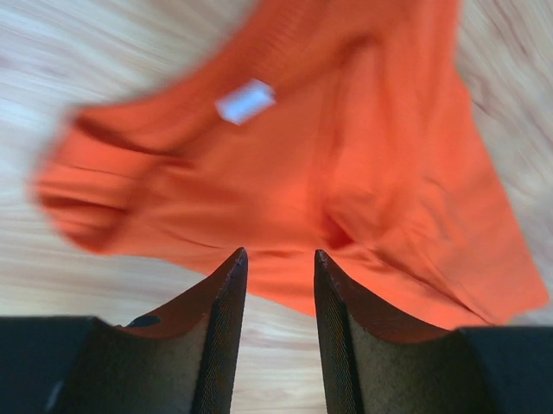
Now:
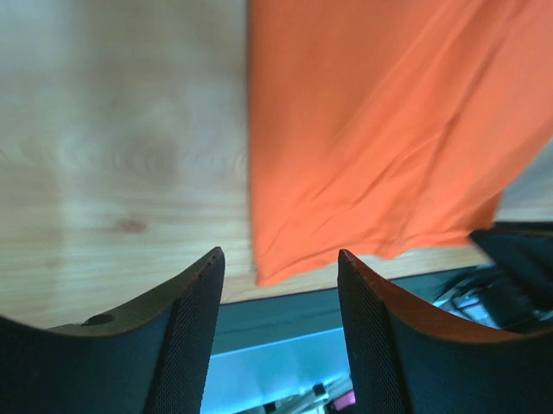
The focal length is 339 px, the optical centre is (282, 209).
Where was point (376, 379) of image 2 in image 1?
on the gripper
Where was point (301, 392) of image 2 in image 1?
out of view
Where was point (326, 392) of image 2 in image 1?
out of view
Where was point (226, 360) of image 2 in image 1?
out of view
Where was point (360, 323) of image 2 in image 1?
on the gripper
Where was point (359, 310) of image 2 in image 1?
on the gripper
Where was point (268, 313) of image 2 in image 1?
out of view
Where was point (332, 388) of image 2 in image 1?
out of view
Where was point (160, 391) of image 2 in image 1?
on the gripper
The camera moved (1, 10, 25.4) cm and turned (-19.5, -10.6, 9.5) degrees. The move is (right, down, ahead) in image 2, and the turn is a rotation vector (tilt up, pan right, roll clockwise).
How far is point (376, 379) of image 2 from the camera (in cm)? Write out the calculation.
In image 1: it moves with the camera, so can't triangulate
Depth by eye ≈ 8.7 cm
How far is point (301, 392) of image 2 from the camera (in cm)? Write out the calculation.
In image 1: out of view, so can't triangulate
Depth by eye ≈ 80.9 cm
